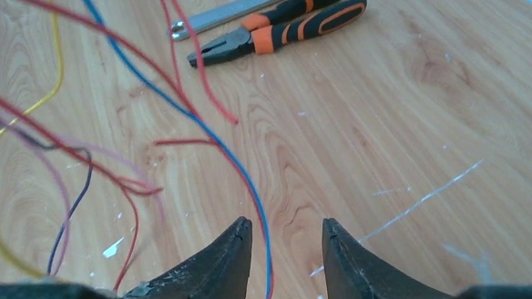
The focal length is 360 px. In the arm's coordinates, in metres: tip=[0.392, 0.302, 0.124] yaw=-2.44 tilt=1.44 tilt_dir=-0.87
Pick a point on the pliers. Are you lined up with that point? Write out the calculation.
Pliers: pixel (264, 31)
Spot straight below the gripper: (285, 294)
Offset right in the image ≈ -0.021 m
Offset up in the image ≈ 0.252 m
Image right, in the arm's axes = (cos(yaw), sin(yaw)) = (cos(-2.44), sin(-2.44)) = (-0.764, -0.645)
Image up, in the arm's axes = (-sin(yaw), cos(yaw)) = (0.645, -0.764)
Move = offset right × image right + offset up × image up = -0.021 × (-0.764, -0.645) + 0.252 × (0.645, -0.764) = (0.179, -0.179) m
Target = tip + move = (0.392, 0.302) + (0.179, -0.179) = (0.571, 0.123) m
Length of the move = √(0.179² + (-0.179)²) = 0.253 m
Lined up (within 0.02 m)? 0.253 ≥ 0.02, so no
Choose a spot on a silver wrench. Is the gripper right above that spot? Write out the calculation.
Silver wrench: pixel (243, 5)
Spot straight below the gripper: (285, 294)
Offset right in the image ≈ -0.048 m
Offset up in the image ≈ 0.320 m
Image right, in the arm's axes = (cos(yaw), sin(yaw)) = (cos(-2.44), sin(-2.44)) = (-0.764, -0.645)
Image up, in the arm's axes = (-sin(yaw), cos(yaw)) = (0.645, -0.764)
Move = offset right × image right + offset up × image up = -0.048 × (-0.764, -0.645) + 0.320 × (0.645, -0.764) = (0.243, -0.214) m
Target = tip + move = (0.392, 0.302) + (0.243, -0.214) = (0.635, 0.088) m
Length of the move = √(0.243² + (-0.214)²) = 0.324 m
Lined up (within 0.02 m)? 0.324 ≥ 0.02, so no
